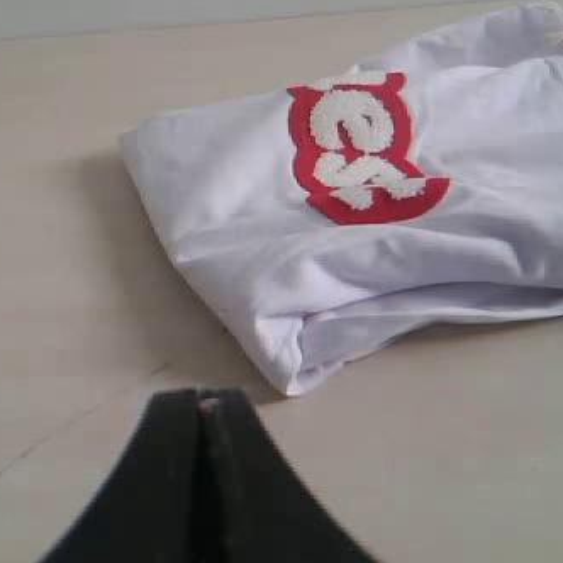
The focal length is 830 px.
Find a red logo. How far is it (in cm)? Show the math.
Pixel: (351, 128)
Endpoints: (294, 165), (410, 140)
Size in the image = sqrt((410 - 294)**2 + (165 - 140)**2) = 119 px
Real size ~ 6.8 cm
Depth = focal length * real size / size in the image = 830 * 6.8 / 119 = 47.4 cm
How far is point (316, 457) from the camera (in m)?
0.320
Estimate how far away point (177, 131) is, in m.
0.474
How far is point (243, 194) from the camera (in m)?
0.425
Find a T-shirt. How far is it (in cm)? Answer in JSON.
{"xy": [490, 173], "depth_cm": 43.1}
